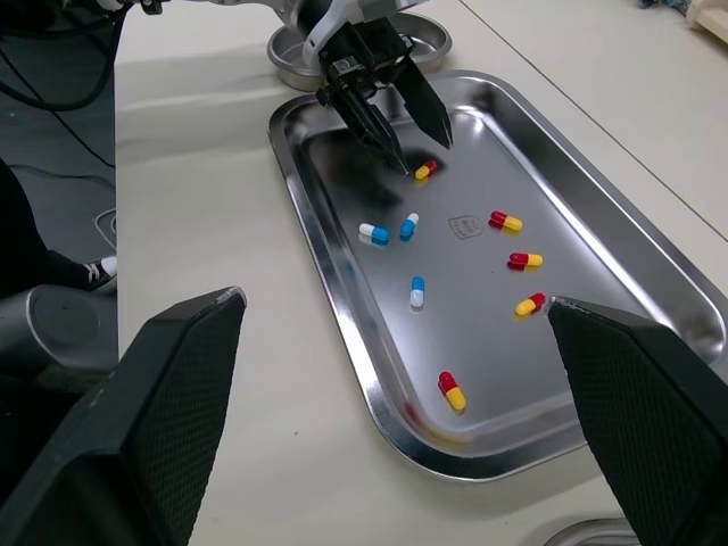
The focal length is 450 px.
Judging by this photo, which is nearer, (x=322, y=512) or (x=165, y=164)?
(x=322, y=512)

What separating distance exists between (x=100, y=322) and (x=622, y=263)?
42.9cm

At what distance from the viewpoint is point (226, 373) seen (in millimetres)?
88

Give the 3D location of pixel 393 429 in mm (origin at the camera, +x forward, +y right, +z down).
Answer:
(195, 12, 68)

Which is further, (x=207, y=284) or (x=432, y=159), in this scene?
(x=432, y=159)

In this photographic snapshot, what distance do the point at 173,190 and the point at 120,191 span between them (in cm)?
3.9

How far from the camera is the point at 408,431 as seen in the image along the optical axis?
195 mm

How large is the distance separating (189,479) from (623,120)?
1.418 ft

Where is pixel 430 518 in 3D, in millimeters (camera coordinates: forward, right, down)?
(194, 29, 107)

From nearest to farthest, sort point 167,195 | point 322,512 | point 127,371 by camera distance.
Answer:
point 127,371 → point 322,512 → point 167,195

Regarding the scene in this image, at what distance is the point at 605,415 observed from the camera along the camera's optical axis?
0.261 feet

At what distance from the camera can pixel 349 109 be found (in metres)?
0.31

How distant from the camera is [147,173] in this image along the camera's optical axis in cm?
32.9

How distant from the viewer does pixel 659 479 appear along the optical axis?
66mm

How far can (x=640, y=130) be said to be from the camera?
0.37 meters

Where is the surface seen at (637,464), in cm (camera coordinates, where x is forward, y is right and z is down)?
(7.0, 4.4, 3.0)

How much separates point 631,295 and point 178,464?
27.9 centimetres

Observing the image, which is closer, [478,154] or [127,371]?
[127,371]

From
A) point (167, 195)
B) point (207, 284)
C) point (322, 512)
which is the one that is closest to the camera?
point (322, 512)

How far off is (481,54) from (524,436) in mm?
385

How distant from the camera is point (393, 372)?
0.23 metres

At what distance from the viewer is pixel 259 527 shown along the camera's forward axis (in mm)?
193

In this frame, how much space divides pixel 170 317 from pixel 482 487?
0.18 m
